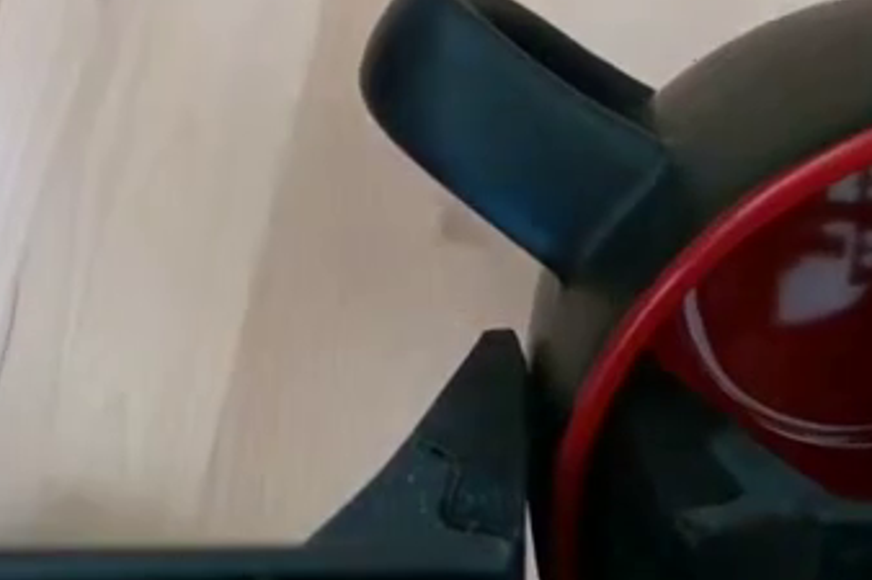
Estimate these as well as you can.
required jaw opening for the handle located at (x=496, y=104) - 31mm
